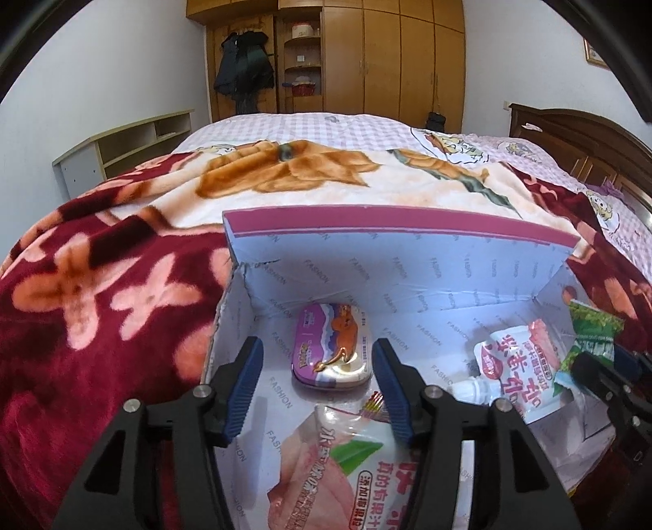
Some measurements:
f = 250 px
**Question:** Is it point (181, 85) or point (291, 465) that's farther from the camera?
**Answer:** It would be point (181, 85).

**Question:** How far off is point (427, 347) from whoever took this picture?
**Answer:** About 15.9 centimetres.

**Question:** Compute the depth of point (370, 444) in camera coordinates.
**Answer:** Around 6.9 centimetres.

